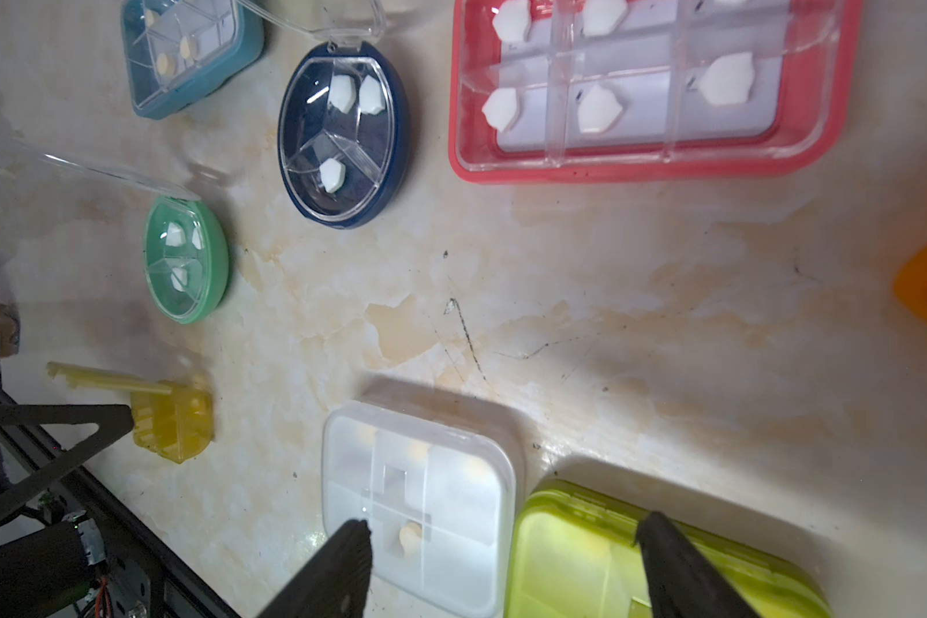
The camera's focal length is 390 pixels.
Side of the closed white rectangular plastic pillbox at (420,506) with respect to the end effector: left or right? left
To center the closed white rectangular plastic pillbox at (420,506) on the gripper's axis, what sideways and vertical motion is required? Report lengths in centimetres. left 3.7 and down 4.8
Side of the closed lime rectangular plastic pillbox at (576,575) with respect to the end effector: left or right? right
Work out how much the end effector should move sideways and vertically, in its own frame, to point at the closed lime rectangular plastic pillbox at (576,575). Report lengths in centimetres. right 2.4 and down 4.5
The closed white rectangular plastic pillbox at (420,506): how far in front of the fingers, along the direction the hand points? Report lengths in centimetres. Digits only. 5.0
